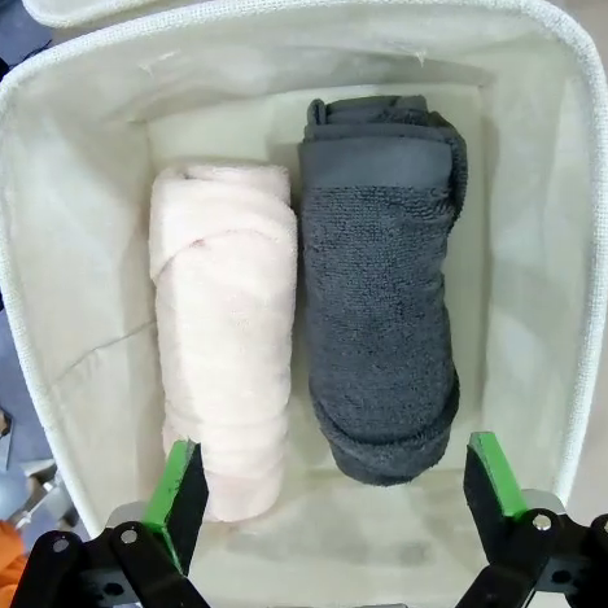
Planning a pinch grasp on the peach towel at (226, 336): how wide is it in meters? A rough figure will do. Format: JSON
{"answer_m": 0.07}

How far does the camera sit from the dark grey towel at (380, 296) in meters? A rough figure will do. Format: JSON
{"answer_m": 0.21}

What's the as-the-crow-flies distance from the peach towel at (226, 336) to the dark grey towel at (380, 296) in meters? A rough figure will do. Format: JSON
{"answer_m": 0.08}

